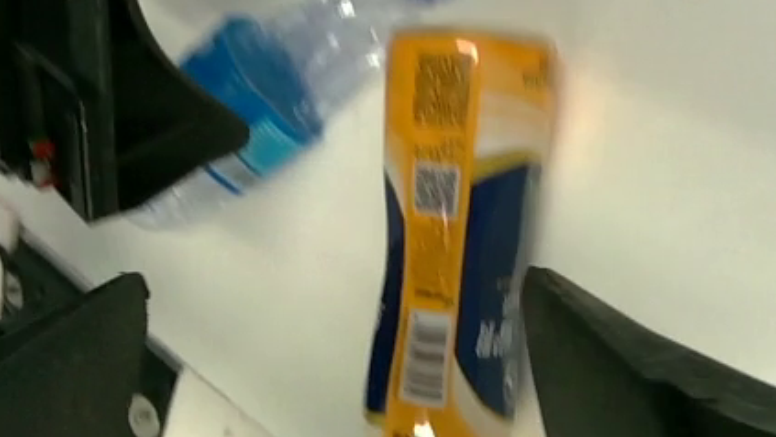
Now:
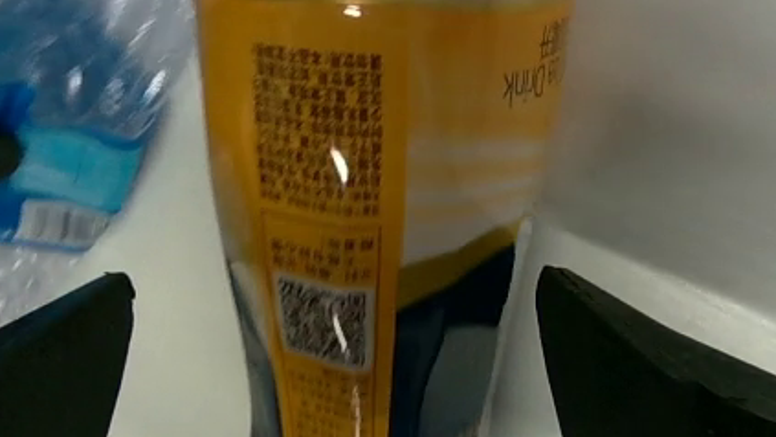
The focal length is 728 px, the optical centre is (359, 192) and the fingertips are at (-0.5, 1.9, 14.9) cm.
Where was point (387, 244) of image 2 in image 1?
[468, 145]
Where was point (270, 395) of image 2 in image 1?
[399, 247]
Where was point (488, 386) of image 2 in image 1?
[515, 257]
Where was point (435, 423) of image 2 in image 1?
[487, 263]
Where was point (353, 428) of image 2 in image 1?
[443, 258]
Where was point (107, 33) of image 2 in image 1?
[302, 79]
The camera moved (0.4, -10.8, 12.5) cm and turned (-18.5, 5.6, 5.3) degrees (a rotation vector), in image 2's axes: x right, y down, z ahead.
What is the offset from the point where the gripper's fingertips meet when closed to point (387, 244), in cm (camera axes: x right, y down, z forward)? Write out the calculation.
In image 1: (468, 145)
Lens distortion: small
Without the rotation = (468, 145) rotated by (18.5, -5.6, -5.3) degrees = (385, -111)
Parallax in y = -111 - 244 = -355 px
Pixels from centre = -111 - 192 = -303 px
Depth = (focal length * move down - pixels from centre * move ahead) / parallax = (728 * (-10.8) - (-303) * 12.5) / (-355) = (-7862.4 - (-3787.5)) / (-355) = -4074.9 / (-355) = 11.5 cm
Right of the camera = (x - centre x) * depth / focal length = (387 - 359) * 11.5 / 728 = 0.4 cm
Down from the camera = (y - centre y) * depth / focal length = (244 - 192) * 11.5 / 728 = 0.8 cm
From the fingertips = (right, down, depth) - fingertips = (0.4, 0.8, 11.5) - (-0.5, 1.9, 14.9) = (0.9, -1.1, -3.4) cm
Would the fingertips close on that exact spot? no
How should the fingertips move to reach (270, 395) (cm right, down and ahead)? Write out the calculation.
In image 1: (399, 247)
Lens distortion: small
Without the rotation = (399, 247) rotated by (18.5, -5.6, -5.3) degrees = (321, 8)
Parallax in y = 8 - 395 = -387 px
Pixels from centre = 8 - 192 = -184 px
Depth = (focal length * move down - pixels from centre * move ahead) / parallax = (728 * (-10.8) - (-184) * 12.5) / (-387) = (-7862.4 - (-2300)) / (-387) = -5562.4 / (-387) = 14.4 cm
Right of the camera = (x - centre x) * depth / focal length = (270 - 359) * 14.4 / 728 = -1.8 cm
Down from the camera = (y - centre y) * depth / focal length = (395 - 192) * 14.4 / 728 = 4.0 cm
From the fingertips = (right, down, depth) - fingertips = (-1.8, 4.0, 14.4) - (-0.5, 1.9, 14.9) = (-1.3, 2.1, -0.5) cm
Would the fingertips close on that exact spot? yes
